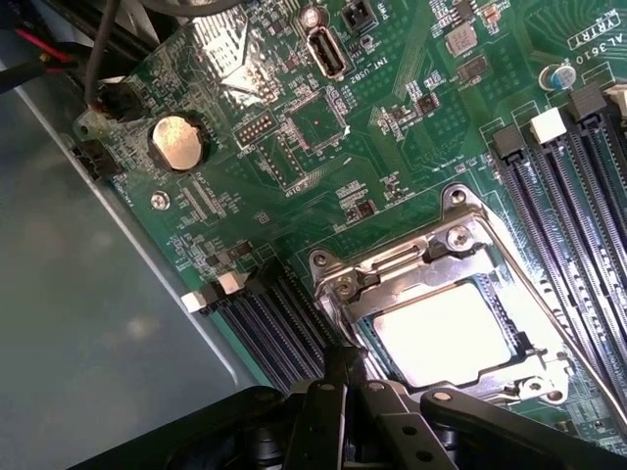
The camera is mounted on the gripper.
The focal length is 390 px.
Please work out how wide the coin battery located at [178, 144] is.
About 2.1 centimetres
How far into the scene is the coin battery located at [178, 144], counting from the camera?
About 14.2 centimetres
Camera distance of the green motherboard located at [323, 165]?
About 13.9 centimetres
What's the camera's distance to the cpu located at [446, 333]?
About 14.6 centimetres
